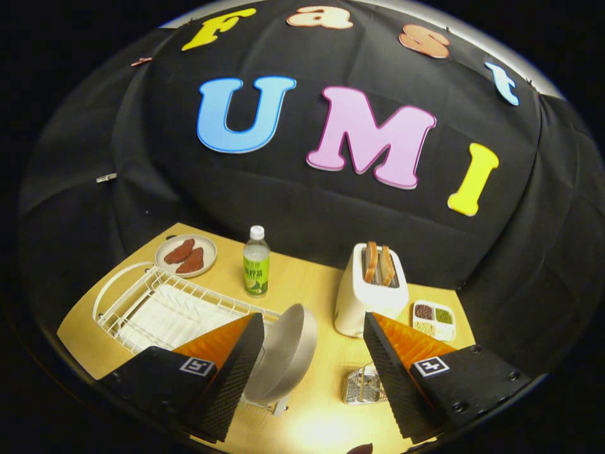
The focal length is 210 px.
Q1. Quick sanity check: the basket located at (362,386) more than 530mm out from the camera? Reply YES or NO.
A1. NO.

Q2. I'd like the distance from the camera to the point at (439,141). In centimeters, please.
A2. 48.2cm.

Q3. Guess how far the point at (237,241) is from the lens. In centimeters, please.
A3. 74.3cm.

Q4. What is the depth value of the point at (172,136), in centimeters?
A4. 56.7cm.

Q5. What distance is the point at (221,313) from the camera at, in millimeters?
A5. 396mm.

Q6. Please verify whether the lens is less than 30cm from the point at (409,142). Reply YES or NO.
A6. NO.

